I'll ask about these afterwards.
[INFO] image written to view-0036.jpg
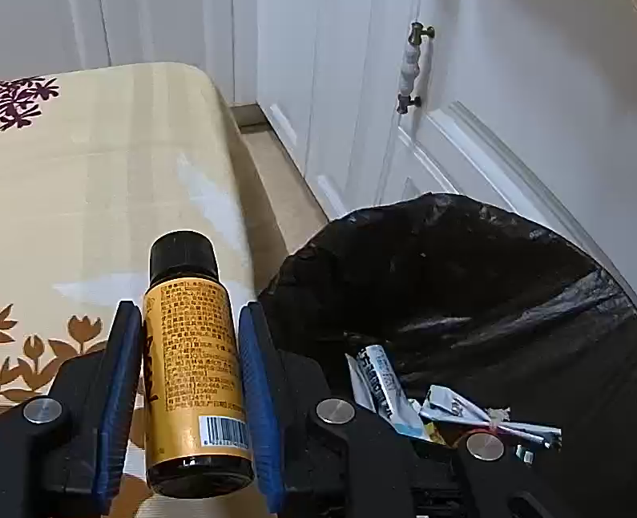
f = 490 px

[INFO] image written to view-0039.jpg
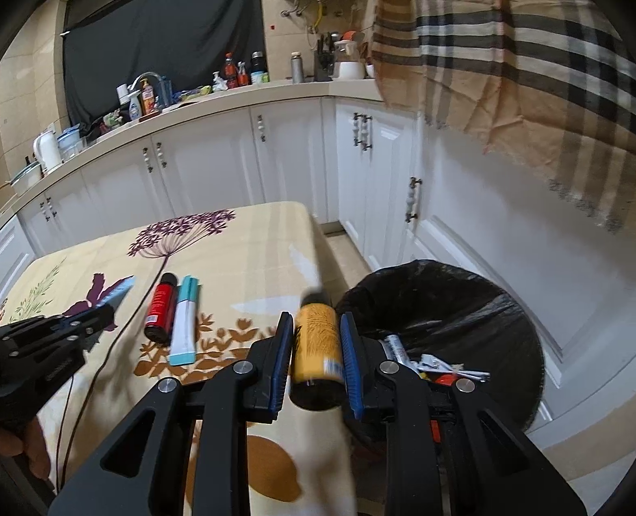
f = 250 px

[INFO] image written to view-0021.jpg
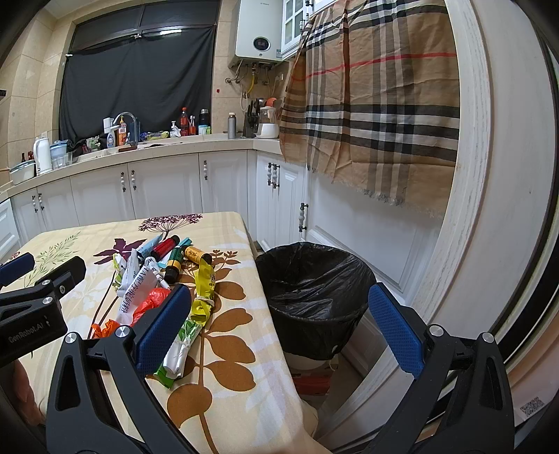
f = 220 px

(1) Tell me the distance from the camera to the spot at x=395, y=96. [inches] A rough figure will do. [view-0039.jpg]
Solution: 16
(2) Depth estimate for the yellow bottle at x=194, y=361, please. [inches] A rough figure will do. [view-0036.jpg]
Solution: 4
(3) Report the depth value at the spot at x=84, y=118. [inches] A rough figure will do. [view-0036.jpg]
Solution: 10
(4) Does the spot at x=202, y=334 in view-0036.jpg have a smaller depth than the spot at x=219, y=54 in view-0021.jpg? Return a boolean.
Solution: true
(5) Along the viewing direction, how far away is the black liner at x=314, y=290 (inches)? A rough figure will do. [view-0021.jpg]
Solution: 21
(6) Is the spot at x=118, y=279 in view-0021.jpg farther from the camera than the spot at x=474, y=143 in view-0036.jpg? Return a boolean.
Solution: false
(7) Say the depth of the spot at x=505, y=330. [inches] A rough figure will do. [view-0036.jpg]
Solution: 14
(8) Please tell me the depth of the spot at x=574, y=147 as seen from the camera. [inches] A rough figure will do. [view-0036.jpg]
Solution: 15
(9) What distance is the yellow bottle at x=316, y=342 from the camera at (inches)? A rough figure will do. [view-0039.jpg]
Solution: 4
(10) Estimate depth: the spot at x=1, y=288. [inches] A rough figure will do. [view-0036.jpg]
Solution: 7
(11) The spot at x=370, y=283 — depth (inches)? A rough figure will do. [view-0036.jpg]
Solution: 14
